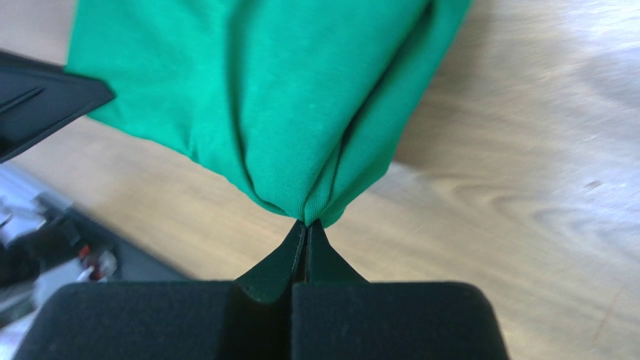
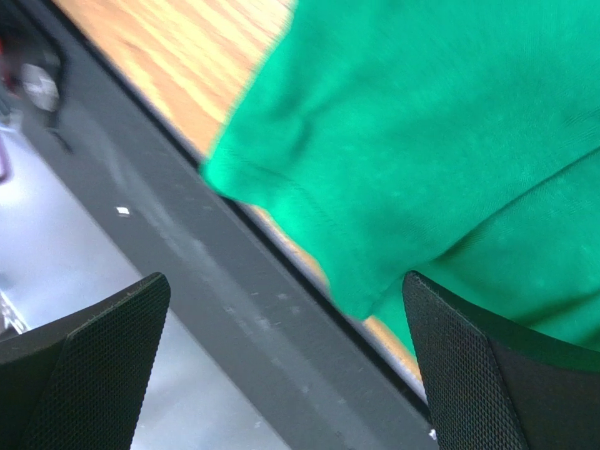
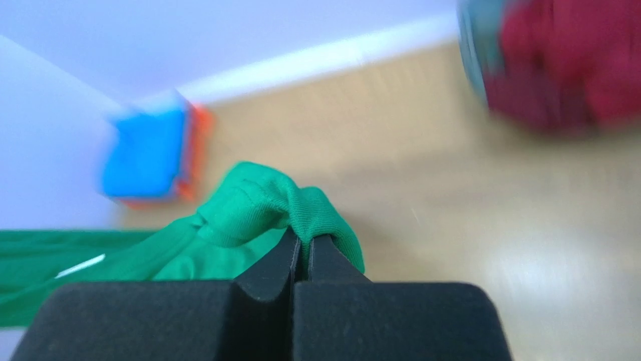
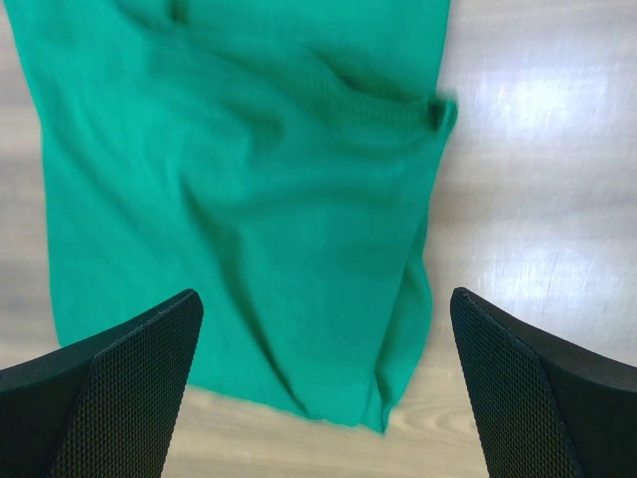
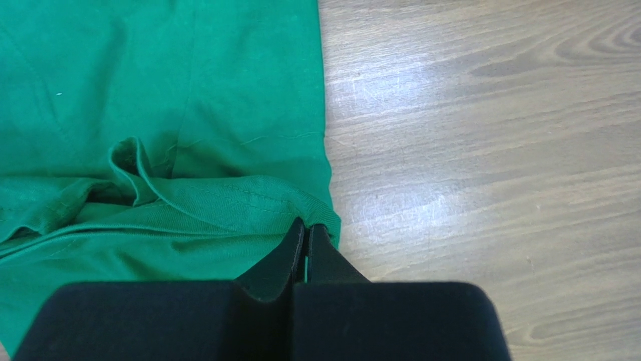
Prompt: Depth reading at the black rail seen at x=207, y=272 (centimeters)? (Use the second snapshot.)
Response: 26.5

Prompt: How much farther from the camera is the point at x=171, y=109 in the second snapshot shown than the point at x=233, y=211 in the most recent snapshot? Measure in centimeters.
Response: 5.2

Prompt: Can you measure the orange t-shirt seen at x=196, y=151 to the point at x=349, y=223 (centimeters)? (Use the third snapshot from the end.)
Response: 39.3

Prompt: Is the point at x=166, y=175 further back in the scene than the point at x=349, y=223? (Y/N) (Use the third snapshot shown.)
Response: Y

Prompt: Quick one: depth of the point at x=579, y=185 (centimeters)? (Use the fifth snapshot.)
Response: 23.7

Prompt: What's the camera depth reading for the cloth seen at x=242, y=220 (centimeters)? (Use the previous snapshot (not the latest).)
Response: 25.5

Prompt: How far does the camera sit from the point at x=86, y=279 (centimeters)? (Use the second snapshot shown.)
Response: 38.3

